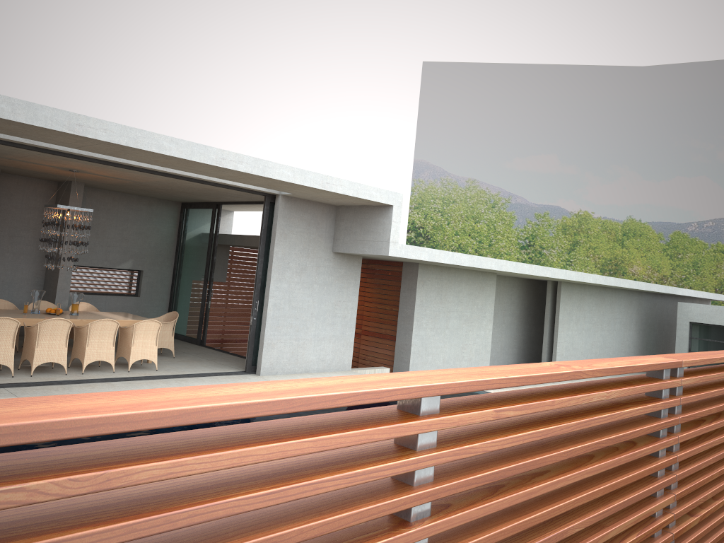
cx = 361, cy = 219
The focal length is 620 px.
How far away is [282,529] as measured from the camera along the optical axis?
1.21 metres

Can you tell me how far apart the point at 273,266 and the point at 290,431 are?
10126 mm

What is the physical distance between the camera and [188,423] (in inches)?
41.6

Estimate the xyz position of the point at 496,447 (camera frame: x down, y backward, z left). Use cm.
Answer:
(64, -175, -38)

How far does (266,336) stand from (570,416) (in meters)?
9.45

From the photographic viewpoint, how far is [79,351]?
32.1 feet

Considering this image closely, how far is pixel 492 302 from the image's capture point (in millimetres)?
16484

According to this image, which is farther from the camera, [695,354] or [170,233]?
[170,233]

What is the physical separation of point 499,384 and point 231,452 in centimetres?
89

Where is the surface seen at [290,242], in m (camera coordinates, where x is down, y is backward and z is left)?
(0.44, -11.56, 1.33)

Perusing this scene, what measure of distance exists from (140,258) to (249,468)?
46.4 ft

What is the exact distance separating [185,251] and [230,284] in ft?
7.45

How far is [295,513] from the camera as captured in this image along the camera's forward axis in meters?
1.30

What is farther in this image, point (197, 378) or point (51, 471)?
point (197, 378)

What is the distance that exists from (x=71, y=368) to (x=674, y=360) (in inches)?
373

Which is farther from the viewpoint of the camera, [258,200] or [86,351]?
[258,200]

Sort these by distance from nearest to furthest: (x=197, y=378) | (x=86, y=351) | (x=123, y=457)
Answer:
(x=123, y=457) < (x=86, y=351) < (x=197, y=378)

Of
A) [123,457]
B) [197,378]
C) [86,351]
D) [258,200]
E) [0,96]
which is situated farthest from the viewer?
[258,200]

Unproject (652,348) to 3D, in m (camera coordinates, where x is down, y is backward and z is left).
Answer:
(5.13, -24.82, -11.53)

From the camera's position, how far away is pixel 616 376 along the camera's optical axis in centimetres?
2149

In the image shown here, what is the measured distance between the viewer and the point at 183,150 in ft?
27.3

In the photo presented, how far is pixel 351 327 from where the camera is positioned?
501 inches

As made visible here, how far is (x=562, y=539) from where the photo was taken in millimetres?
2177
